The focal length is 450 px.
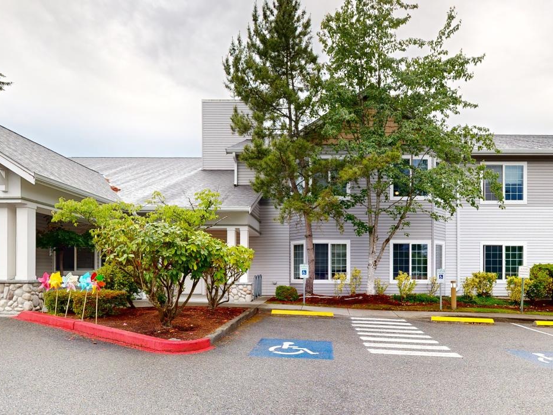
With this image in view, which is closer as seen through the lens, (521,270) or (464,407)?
(464,407)

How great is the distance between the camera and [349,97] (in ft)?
46.5

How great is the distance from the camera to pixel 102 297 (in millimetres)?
10054

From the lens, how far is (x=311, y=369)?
6550 mm

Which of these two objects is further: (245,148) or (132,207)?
(245,148)

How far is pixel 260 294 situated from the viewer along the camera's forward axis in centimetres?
1643

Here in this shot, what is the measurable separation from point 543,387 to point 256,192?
1138 cm

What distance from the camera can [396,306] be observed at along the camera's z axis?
46.1ft

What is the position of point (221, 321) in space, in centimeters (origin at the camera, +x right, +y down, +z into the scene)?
(-114, 246, 993)

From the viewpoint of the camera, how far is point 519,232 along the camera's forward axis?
53.4ft

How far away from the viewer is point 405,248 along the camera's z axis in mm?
16421

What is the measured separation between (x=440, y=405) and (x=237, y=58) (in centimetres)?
1220

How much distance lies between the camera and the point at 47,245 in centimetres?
1399

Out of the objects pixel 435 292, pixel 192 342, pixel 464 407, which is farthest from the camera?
pixel 435 292

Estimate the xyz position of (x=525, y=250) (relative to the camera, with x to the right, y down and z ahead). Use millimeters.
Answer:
(9429, 1622, 16208)

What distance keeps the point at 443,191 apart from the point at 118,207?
30.1 feet

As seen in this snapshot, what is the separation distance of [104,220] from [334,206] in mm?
6695

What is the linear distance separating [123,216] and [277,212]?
8399 mm

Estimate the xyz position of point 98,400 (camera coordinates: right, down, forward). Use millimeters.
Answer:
(-1919, 2110, 5145)

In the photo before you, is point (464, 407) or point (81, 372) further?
point (81, 372)

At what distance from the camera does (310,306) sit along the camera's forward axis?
13812mm

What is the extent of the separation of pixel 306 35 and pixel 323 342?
9.80 m

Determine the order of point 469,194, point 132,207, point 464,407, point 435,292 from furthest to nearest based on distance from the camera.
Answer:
point 435,292 > point 469,194 > point 132,207 > point 464,407
